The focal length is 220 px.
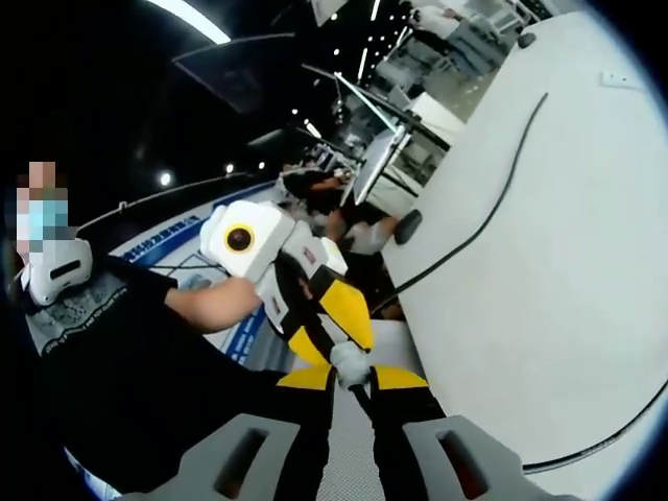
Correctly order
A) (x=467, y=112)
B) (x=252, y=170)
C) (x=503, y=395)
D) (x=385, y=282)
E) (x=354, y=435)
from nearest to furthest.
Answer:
(x=503, y=395)
(x=354, y=435)
(x=385, y=282)
(x=467, y=112)
(x=252, y=170)

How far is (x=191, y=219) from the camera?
6.540ft

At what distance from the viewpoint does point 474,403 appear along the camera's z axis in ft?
0.547

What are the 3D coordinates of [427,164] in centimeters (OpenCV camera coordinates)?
(103.2, -117.1, 241.8)

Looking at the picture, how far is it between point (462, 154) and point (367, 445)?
0.610 meters

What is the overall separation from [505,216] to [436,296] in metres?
0.168

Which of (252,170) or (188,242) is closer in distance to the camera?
(188,242)

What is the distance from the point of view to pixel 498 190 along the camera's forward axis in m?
0.289

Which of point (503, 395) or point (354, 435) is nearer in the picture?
point (503, 395)

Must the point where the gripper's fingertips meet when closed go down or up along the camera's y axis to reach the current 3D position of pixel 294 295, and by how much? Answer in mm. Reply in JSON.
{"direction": "up", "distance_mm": 31}

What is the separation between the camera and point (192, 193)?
232.1cm

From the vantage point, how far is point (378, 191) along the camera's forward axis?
173.5cm

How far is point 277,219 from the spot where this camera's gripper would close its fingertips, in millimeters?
124

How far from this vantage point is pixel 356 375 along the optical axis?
0.352ft

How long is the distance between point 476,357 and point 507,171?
300 mm

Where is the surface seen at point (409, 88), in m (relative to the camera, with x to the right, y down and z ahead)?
(1.421, -3.697, 3.563)

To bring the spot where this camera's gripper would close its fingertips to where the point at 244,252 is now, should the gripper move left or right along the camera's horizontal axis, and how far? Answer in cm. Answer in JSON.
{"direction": "left", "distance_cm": 8.9}

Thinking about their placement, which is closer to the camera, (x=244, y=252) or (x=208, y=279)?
(x=244, y=252)

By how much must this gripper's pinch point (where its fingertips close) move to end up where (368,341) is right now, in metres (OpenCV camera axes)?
(0.012, -0.009, 0.007)

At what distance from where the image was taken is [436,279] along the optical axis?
35.3cm

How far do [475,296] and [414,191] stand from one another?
1.640 m

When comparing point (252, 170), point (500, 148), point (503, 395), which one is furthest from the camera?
point (252, 170)

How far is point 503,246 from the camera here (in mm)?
241

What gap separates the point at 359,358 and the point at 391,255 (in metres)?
0.482

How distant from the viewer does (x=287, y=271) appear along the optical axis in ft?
0.650

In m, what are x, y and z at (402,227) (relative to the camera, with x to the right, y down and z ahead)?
(0.143, -0.078, 0.522)

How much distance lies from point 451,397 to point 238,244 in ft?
0.912
